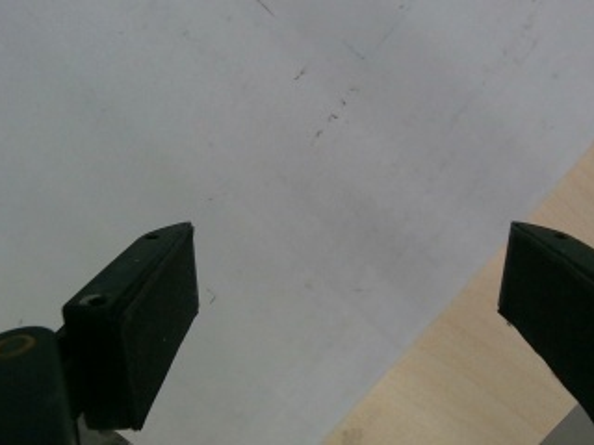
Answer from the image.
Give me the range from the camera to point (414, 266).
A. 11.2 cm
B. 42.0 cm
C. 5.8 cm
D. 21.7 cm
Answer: D.
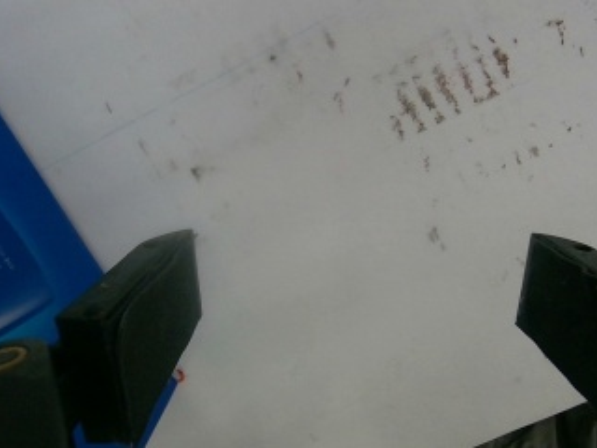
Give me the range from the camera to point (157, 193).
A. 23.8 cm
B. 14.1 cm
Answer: A.
